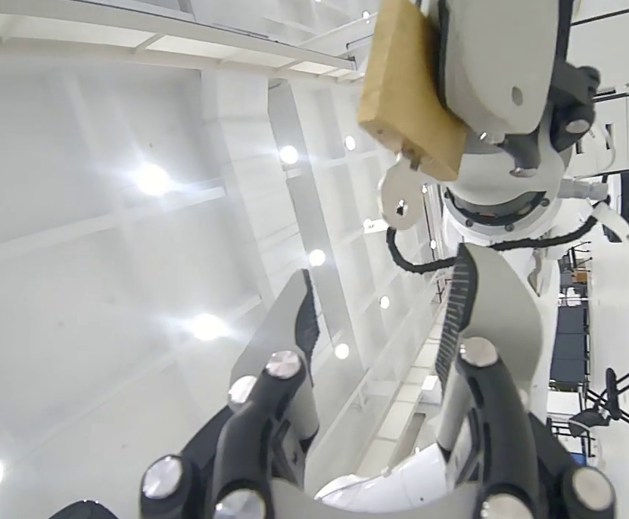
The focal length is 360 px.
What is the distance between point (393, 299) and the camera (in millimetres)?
5669

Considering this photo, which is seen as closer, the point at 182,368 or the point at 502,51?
the point at 502,51

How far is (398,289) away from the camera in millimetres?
5815

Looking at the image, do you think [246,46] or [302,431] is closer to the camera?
[302,431]

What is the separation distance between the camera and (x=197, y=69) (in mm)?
3214

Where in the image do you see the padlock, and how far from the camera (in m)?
(404, 91), 0.090 m

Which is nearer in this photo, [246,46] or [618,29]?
[618,29]

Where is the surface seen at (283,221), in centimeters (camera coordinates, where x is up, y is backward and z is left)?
(40.6, -400.0, 30.3)

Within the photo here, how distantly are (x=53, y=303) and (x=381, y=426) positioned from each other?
159.34 inches

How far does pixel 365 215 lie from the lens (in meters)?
5.261

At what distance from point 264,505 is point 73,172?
3.193 meters

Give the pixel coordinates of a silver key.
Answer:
(400,197)

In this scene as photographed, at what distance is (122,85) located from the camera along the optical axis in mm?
2975

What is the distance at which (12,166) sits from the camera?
2.443 meters

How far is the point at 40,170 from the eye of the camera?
2.558 meters

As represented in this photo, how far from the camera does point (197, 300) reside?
333.9 centimetres

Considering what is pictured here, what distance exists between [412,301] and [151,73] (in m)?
4.734

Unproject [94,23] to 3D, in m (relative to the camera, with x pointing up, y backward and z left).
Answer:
(1.523, -2.453, 1.411)

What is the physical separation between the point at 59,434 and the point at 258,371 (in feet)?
10.175
